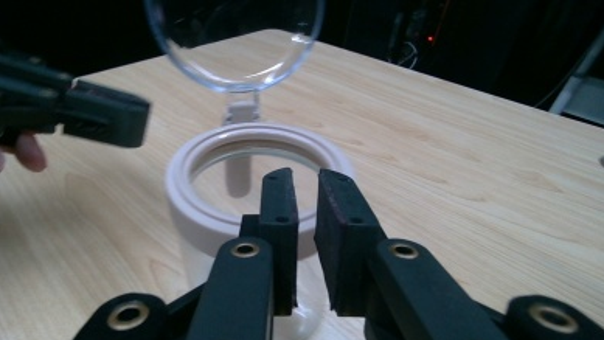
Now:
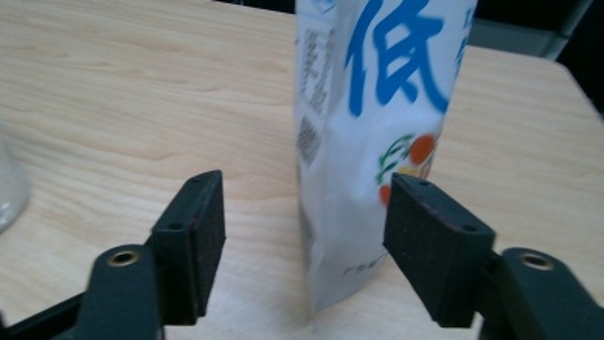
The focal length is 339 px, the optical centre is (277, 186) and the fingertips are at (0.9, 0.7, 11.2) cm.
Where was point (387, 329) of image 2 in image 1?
out of view
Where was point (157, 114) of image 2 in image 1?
[425, 219]
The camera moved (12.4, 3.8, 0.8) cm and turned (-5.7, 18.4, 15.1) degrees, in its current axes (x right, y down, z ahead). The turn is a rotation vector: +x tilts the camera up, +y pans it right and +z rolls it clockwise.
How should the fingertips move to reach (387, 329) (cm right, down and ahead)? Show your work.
In image 1: out of view, so can't triangulate
Estimated depth ~ 15.8 cm
Right of the camera ~ 5.2 cm
Down from the camera ~ 6.8 cm
Offset = (right, down, depth) - fingertips = (5.2, 6.8, 15.8) - (0.9, 0.7, 11.2) = (4.3, 6.1, 4.6) cm
Is that point where the fingertips would close? no
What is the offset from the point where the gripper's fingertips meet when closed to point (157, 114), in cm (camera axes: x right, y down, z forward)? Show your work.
In image 1: (425, 219)
Lens distortion: small
Corrected for the turn = (425, 219) rotated by (5.7, -18.4, -15.1) degrees = (308, 161)
Disparity in x = 308 - 157 = 151 px
Pixels from centre = 308 - 277 = 31 px
Depth = (focal length * move right - pixels from centre * move ahead) / disparity = (339 * 12.4 - 31 * 0.8) / 151 = (4203.6 - 24.8) / 151 = 4178.8 / 151 = 27.7 cm
Right of the camera = (x - centre x) * depth / focal length = (157 - 277) * 27.7 / 339 = -9.8 cm
Down from the camera = (y - centre y) * depth / focal length = (114 - 186) * 27.7 / 339 = -5.9 cm
Offset = (right, down, depth) - fingertips = (-9.8, -5.9, 27.7) - (0.9, 0.7, 11.2) = (-10.7, -6.6, 16.5) cm
Is that point where the fingertips would close? no
